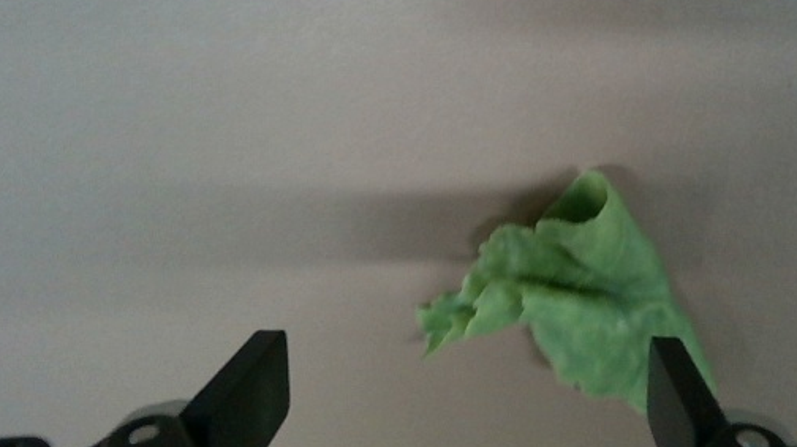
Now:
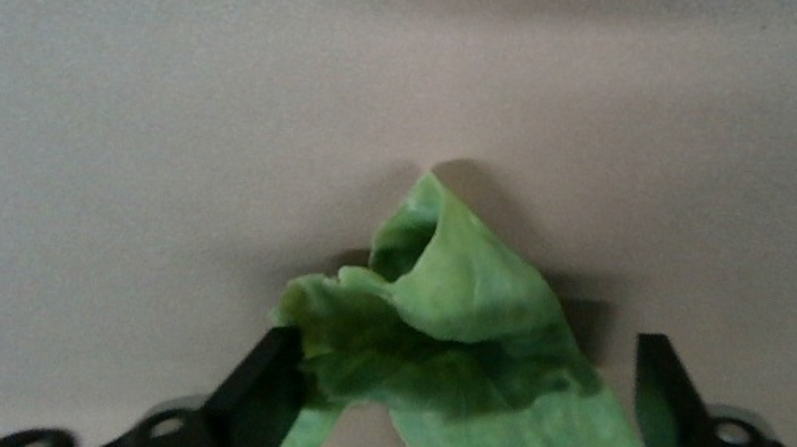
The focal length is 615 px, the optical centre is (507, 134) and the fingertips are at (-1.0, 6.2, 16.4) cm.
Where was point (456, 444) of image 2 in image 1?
[585, 351]
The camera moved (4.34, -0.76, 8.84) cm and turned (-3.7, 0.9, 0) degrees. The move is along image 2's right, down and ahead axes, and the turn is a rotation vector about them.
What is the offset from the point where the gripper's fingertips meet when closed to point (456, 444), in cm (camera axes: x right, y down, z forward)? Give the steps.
Same point in image 1: (585, 351)
Lens distortion: small
Without the rotation = (585, 351) rotated by (3.7, -0.9, 0) degrees = (574, 307)
Parallax in y = 307 - 444 = -137 px
Pixels from centre = 307 - 134 = 173 px
Depth = (focal length × move down - pixels from centre × move ahead) / parallax = (615 × (-0.76) - 173 × 8.84) / (-137) = (-467.4 - 1529.32) / (-137) = -1996.72 / (-137) = 14.6 cm
Right of the camera = (x - centre x) × depth / focal length = (456 - 507) × 14.6 / 615 = -1.2 cm
Down from the camera = (y - centre y) × depth / focal length = (444 - 134) × 14.6 / 615 = 7.4 cm
Offset = (right, down, depth) - fingertips = (-1.2, 7.4, 14.6) - (-1.0, 6.2, 16.4) = (-0.2, 1.2, -1.8) cm
Between the fingers? maybe
